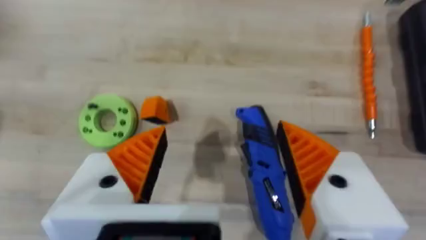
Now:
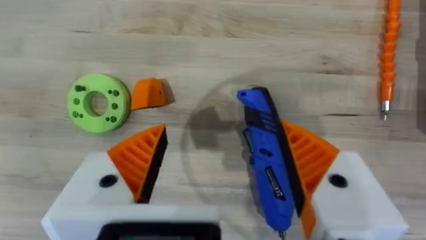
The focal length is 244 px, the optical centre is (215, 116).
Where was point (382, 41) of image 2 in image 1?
[361, 69]
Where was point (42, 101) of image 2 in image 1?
[56, 119]
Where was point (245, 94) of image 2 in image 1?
[243, 111]
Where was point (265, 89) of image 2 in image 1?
[261, 107]
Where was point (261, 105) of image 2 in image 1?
[257, 121]
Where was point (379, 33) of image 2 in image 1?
[358, 63]
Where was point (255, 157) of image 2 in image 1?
[253, 169]
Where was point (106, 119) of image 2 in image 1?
[114, 134]
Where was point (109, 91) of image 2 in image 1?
[119, 109]
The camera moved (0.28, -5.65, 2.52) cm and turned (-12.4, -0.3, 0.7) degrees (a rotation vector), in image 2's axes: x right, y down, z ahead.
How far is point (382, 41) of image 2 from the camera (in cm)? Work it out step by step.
In image 1: (361, 69)
Lens distortion: small
With the camera's turn undone = (361, 69) rotated by (12.4, 0.3, -0.7) degrees = (372, 9)
Shift in y = 9 − 41 = -32 px
Pixels from centre = 9 − 116 = -107 px
Depth = (focal length × move down − pixels from centre × move ahead) ÷ shift = (244 × (-5.65) − (-107) × 2.52) ÷ (-32) = (-1378.6 − (-269.64)) ÷ (-32) = -1108.96 ÷ (-32) = 34.7 cm
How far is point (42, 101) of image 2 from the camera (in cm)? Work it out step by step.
In image 1: (56, 119)
Lens distortion: small
With the camera's turn undone = (56, 119) rotated by (12.4, 0.3, -0.7) degrees = (54, 68)
Shift in y = 68 − 101 = -33 px
Pixels from centre = 68 − 116 = -48 px
Depth = (focal length × move down − pixels from centre × move ahead) ÷ shift = (244 × (-5.65) − (-48) × 2.52) ÷ (-33) = (-1378.6 − (-120.96)) ÷ (-33) = -1257.64 ÷ (-33) = 38.1 cm
